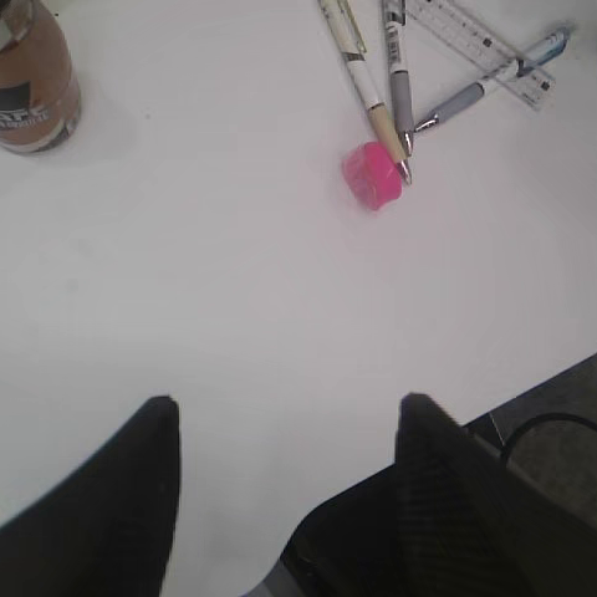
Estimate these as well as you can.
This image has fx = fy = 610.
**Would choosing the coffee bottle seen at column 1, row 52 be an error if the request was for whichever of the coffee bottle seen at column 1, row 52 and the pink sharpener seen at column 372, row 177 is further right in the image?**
yes

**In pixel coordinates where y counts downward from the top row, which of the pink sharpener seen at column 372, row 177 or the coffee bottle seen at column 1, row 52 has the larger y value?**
the pink sharpener

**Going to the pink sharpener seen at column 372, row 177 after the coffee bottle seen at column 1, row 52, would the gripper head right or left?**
right

